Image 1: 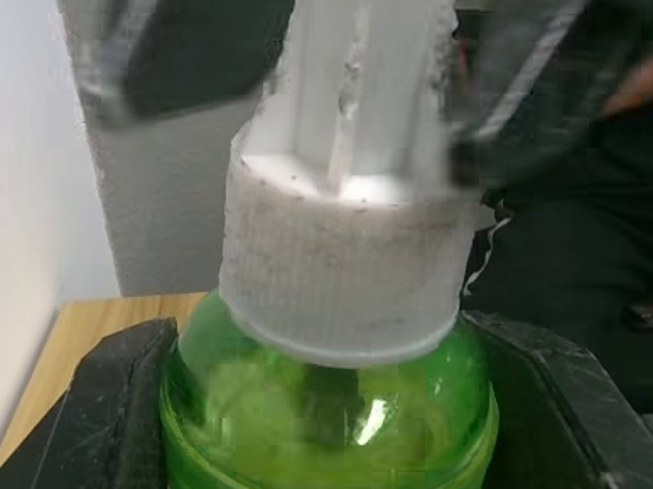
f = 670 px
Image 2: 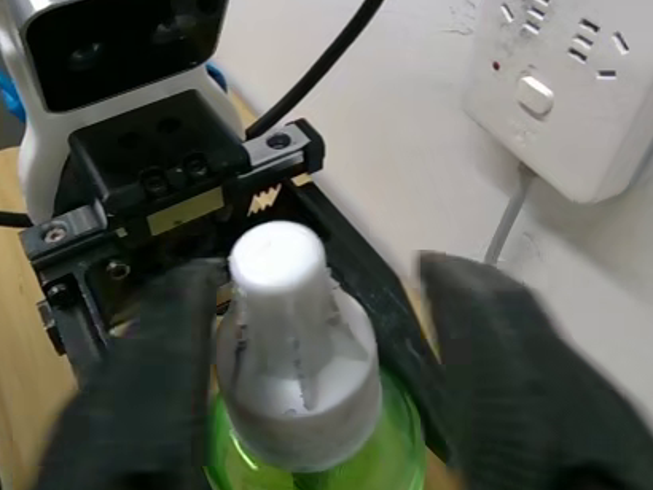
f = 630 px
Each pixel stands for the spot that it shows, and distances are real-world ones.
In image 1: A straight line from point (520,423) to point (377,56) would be 4 cm long.
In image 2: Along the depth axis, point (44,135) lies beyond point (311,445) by 4 cm.
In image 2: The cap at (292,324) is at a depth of 9 cm.
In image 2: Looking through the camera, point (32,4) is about 10 cm away.
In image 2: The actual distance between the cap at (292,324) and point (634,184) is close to 24 cm.
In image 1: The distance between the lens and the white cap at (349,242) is 6 cm.
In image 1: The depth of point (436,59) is 6 cm.
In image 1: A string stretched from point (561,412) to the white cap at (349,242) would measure 3 cm.
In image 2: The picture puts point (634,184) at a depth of 29 cm.
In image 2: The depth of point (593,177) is 26 cm.
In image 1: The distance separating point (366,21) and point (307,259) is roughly 2 cm.
